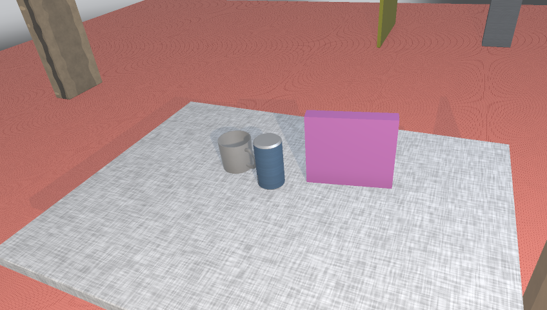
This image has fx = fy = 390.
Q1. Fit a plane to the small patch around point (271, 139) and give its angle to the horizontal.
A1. 0 degrees

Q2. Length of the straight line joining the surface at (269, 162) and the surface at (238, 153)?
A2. 11.1 centimeters

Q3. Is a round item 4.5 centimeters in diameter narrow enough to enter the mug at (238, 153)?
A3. Yes

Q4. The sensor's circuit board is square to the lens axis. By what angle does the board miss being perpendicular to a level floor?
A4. 33 degrees

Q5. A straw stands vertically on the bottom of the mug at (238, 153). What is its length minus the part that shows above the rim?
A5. 7.2 centimeters

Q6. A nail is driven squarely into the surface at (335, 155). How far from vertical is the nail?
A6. 90 degrees

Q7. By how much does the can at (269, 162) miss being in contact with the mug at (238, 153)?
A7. 0.9 centimeters

